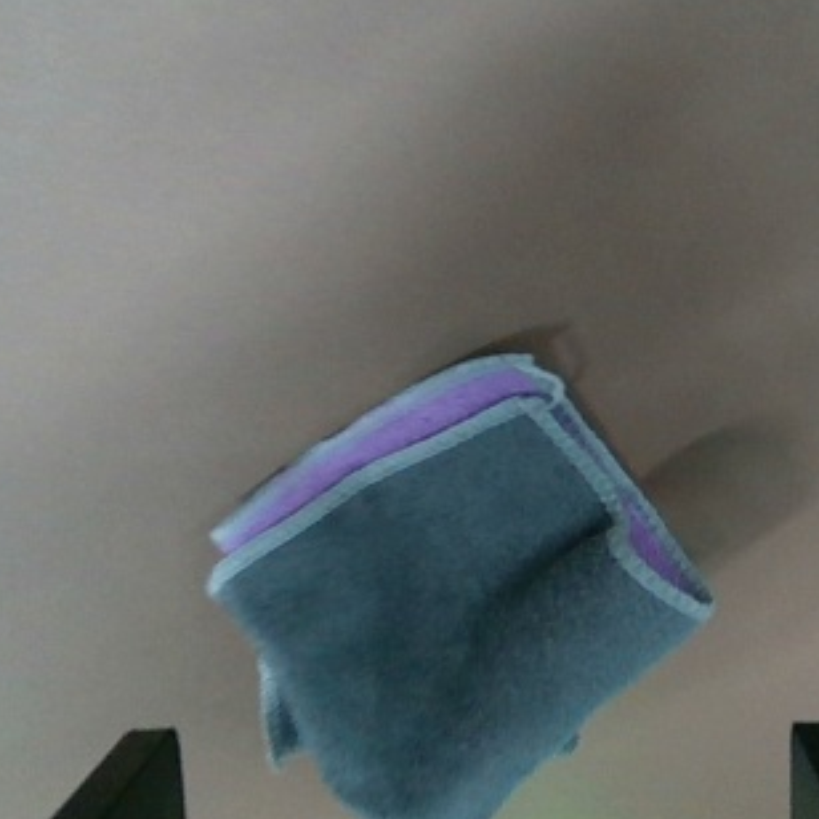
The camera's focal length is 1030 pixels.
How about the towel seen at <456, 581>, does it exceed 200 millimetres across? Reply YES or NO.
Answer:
NO
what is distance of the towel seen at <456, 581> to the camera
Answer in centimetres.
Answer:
30.8
